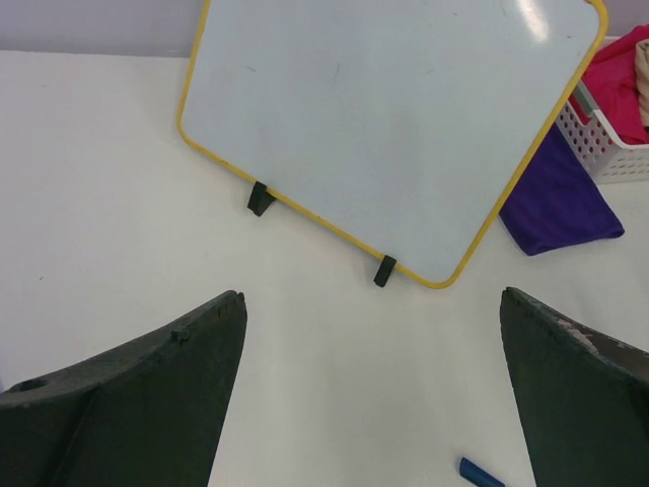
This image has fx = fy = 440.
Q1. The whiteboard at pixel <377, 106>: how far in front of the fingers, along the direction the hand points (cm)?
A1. 27

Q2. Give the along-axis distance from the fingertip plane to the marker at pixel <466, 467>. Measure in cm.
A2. 1

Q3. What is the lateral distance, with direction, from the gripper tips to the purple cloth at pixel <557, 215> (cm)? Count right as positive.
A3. +22

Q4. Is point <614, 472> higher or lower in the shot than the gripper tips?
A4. Lower.

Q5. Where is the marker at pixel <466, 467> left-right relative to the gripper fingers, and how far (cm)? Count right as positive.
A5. +8

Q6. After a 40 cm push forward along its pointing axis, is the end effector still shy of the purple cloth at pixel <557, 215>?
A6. No.

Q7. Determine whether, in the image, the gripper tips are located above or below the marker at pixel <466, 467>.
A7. Above.

